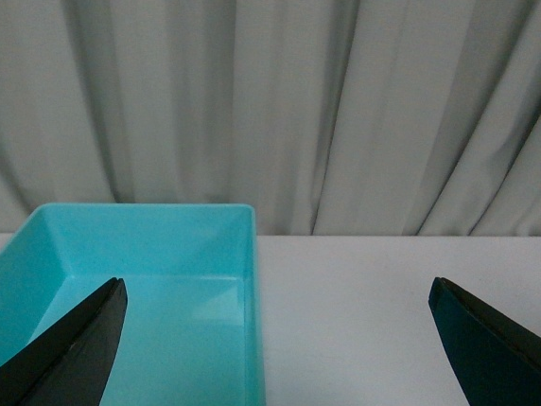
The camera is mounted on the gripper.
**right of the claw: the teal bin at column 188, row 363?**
No.

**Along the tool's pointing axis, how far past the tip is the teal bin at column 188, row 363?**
About 16.2 centimetres.

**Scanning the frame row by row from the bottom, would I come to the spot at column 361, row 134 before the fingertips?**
No.

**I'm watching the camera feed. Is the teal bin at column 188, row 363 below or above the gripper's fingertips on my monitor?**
Below.

